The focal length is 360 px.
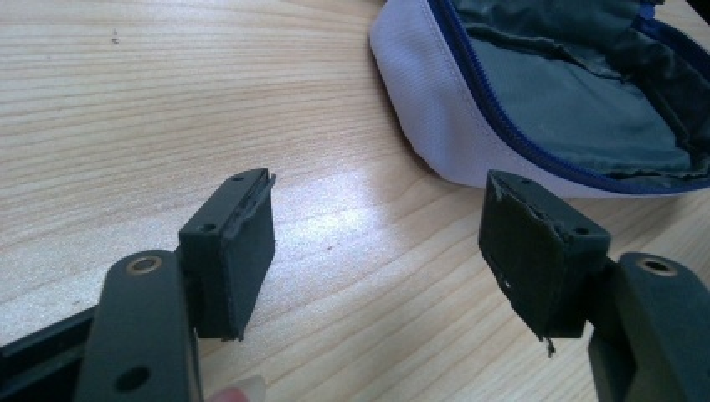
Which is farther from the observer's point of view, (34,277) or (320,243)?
(320,243)

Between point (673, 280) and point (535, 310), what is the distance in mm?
25

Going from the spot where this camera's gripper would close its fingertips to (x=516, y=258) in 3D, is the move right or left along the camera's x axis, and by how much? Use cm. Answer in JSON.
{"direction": "right", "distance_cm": 3.2}

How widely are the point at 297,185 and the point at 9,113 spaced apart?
0.084 meters

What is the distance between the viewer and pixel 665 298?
0.057 metres

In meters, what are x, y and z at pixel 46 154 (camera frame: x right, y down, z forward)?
(-0.087, -0.013, 0.101)

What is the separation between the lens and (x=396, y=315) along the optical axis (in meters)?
0.119

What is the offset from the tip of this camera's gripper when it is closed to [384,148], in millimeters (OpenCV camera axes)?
(7, -17, 42)

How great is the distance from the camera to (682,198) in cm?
22.2

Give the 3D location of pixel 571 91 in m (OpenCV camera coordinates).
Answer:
(0.129, -0.066, 0.215)

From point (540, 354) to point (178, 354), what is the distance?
0.129m

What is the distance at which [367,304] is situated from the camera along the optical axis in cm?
11.7

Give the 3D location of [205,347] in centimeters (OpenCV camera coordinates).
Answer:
(-3.9, 3.8, 9.5)

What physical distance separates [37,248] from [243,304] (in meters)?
0.059

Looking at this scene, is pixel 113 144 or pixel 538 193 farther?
pixel 113 144

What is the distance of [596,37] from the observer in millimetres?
237

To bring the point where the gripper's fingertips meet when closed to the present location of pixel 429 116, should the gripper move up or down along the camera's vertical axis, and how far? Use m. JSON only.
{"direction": "up", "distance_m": 0.027}

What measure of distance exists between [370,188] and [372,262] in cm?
2.9

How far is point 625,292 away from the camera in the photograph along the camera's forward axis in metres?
0.061

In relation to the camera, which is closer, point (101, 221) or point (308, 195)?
point (101, 221)

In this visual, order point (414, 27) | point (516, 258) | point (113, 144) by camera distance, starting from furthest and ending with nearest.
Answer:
point (414, 27) > point (113, 144) > point (516, 258)

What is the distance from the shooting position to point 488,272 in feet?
0.461

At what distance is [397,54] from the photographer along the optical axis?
0.151m

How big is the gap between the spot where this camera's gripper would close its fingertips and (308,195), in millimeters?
28

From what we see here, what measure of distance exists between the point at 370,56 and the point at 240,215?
0.125 meters

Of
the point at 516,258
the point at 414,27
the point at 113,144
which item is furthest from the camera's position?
the point at 414,27

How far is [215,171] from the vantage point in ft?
0.387
